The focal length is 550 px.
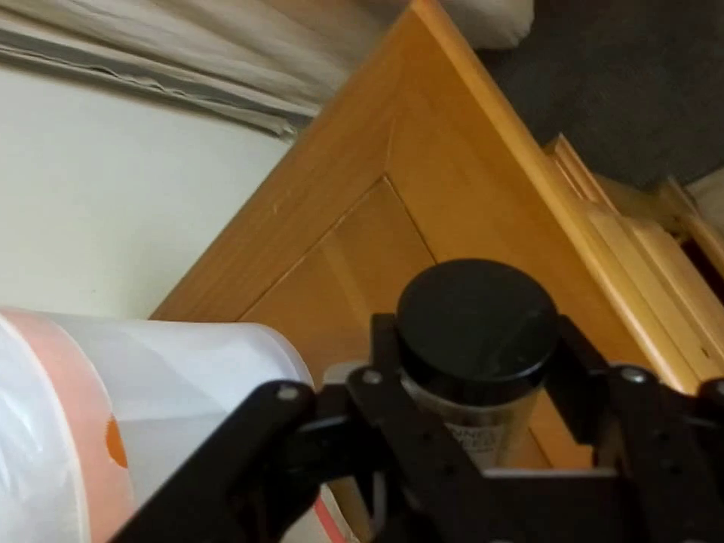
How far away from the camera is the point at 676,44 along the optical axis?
0.93m

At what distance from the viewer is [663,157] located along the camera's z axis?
948 mm

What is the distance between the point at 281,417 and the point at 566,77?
109.6 centimetres

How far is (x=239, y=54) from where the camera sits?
876 millimetres

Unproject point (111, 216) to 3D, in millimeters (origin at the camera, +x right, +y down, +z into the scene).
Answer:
(-328, -73, 735)

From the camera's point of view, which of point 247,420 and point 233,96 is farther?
point 233,96

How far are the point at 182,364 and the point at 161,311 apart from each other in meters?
0.22

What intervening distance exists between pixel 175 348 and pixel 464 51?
10.70 inches

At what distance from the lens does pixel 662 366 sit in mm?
281

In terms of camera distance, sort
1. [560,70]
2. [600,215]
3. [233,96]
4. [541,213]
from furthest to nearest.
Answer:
[560,70]
[233,96]
[600,215]
[541,213]

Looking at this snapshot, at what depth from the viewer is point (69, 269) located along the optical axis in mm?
657

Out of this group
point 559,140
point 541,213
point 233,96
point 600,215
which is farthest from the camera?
point 233,96

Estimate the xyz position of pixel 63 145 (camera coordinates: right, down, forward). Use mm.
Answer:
(-396, -167, 744)

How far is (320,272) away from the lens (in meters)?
0.42

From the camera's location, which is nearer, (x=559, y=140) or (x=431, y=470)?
(x=431, y=470)

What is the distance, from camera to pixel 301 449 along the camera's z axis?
0.12 m

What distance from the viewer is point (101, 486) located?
0.961 feet

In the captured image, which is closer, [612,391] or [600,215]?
[612,391]

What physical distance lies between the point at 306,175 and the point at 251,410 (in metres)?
0.33

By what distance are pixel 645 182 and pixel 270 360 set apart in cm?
81.8

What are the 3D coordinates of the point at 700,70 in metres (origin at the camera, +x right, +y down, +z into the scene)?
(0.561, -0.334, 0.910)

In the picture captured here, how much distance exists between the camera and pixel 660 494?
0.08m

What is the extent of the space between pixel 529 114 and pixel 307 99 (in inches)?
17.29
